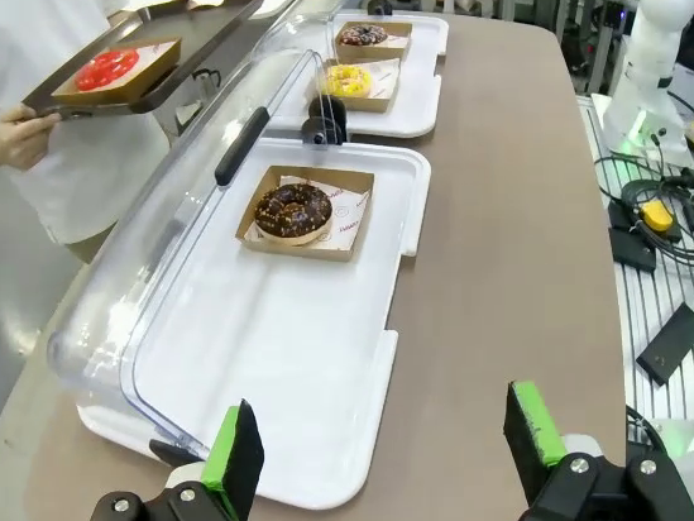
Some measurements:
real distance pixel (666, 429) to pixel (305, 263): 52.7 centimeters
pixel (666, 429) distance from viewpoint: 48.0 centimeters
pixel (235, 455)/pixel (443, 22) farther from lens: pixel (443, 22)
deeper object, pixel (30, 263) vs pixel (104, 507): pixel (30, 263)
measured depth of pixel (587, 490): 7.8 centimeters
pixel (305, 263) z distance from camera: 52.0 centimeters
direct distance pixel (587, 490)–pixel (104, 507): 10.7 centimeters
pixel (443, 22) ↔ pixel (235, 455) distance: 96.3 centimeters
